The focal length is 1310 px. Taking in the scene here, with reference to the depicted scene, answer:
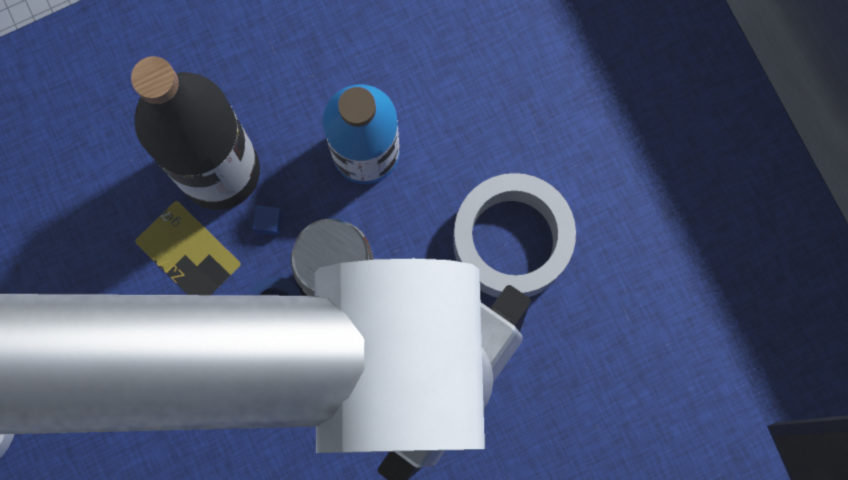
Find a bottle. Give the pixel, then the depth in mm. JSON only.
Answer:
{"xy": [362, 133], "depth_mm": 1082}

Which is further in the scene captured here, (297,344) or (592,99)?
(592,99)

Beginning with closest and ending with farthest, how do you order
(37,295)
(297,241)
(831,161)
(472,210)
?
(37,295)
(297,241)
(472,210)
(831,161)

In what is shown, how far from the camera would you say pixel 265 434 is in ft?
3.86

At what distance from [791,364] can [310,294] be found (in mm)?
446

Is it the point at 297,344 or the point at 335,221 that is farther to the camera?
the point at 335,221

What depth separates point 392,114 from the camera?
43.41 inches

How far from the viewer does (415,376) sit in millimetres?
590

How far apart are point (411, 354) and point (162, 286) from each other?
651mm

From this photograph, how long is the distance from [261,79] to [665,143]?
1.251ft

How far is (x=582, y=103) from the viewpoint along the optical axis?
1.23m

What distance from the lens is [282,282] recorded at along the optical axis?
1.18 meters

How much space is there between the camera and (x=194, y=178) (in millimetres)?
1074

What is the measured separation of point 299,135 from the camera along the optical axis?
122.2cm

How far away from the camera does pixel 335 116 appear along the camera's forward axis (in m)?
1.09

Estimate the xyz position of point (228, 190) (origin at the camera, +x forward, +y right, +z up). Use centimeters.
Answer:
(114.8, -17.1, 4.3)

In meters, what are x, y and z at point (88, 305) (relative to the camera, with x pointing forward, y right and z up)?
(0.573, -0.146, -0.029)

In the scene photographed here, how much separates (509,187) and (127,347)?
64.1cm
